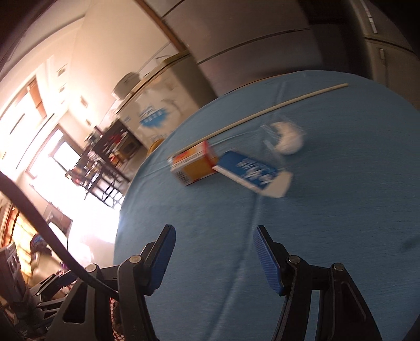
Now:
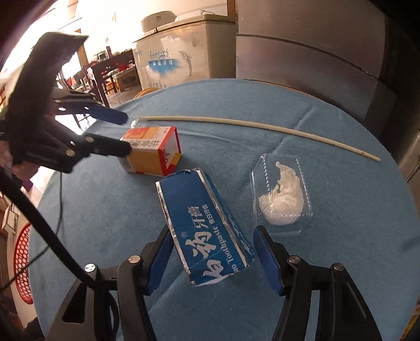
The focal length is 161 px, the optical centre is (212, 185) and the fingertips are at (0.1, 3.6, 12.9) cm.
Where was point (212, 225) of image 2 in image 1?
[254, 163]
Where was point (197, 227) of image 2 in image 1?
[246, 168]
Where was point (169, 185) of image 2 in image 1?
[224, 162]
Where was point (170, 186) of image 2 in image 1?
[225, 162]
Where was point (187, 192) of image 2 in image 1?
[235, 159]
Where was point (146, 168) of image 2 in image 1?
[200, 172]
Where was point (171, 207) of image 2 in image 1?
[231, 169]
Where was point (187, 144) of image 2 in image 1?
[216, 150]
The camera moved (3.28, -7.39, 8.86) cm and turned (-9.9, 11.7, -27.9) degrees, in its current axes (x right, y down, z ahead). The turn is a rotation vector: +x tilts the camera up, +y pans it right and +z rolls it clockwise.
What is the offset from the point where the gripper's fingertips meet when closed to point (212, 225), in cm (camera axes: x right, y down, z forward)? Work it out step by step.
Match in image 1: (254, 163)
Lens distortion: small
Without the rotation = (254, 163) rotated by (9.9, -11.7, 27.9) degrees = (234, 151)
Parallax in y = 151 - 225 = -74 px
Pixels from centre = 151 - 185 = -34 px
Depth = (focal length * move down - pixels from centre * move ahead) / parallax = (161 * (-7.39) - (-34) * 8.86) / (-74) = (-1189.79 - (-301.24)) / (-74) = -888.55 / (-74) = 12.0 cm
Right of the camera = (x - centre x) * depth / focal length = (212 - 212) * 12.0 / 161 = 0.0 cm
Down from the camera = (y - centre y) * depth / focal length = (225 - 185) * 12.0 / 161 = 3.0 cm
Offset = (right, down, depth) - fingertips = (0.0, 3.0, 12.0) - (0.1, 3.6, 12.9) = (-0.1, -0.6, -0.9) cm
Would the fingertips close on that exact spot? yes
